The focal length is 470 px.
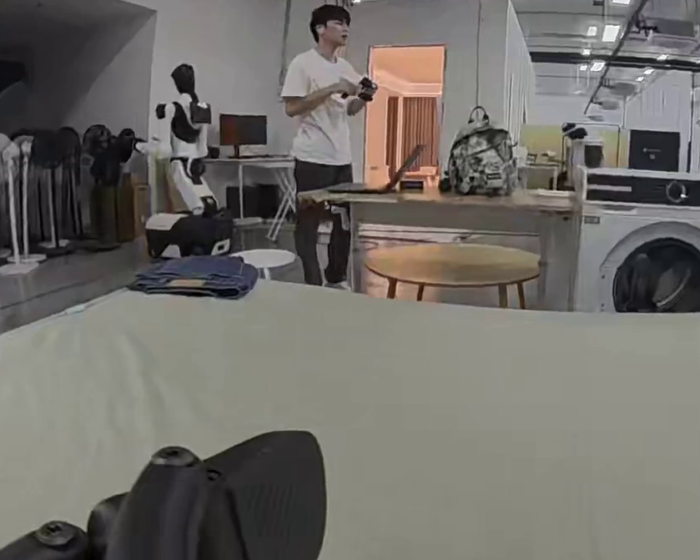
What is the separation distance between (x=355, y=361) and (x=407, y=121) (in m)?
6.700

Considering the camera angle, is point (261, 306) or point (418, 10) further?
point (418, 10)

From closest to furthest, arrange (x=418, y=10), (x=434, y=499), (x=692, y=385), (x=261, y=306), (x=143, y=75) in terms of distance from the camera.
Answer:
1. (x=434, y=499)
2. (x=692, y=385)
3. (x=261, y=306)
4. (x=143, y=75)
5. (x=418, y=10)

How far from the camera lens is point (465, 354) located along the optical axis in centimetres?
76.3

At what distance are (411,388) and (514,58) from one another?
7056 mm

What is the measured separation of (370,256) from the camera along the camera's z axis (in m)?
2.010

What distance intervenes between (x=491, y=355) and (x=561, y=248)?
978 millimetres

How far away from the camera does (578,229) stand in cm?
134.8

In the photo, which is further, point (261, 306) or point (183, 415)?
point (261, 306)

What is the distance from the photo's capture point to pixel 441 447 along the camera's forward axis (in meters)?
0.521

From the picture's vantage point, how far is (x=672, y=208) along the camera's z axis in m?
1.188

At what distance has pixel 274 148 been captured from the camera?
6.329 meters

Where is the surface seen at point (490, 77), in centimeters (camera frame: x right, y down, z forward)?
(178.2, -273.6, 578.9)

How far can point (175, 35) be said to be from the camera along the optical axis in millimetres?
4712

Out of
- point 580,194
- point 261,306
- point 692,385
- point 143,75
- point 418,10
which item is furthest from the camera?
point 418,10

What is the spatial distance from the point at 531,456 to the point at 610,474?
0.297 ft

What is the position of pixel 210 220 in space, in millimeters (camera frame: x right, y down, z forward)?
(-1135, -439, 3787)

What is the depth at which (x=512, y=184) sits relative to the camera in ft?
5.317

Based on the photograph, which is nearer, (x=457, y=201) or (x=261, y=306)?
(x=261, y=306)

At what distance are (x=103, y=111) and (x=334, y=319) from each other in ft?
17.238

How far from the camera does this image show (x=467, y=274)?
5.671ft

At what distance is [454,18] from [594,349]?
6298 millimetres

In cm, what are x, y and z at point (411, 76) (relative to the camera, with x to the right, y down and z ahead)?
(80.0, -300.2, 659.5)
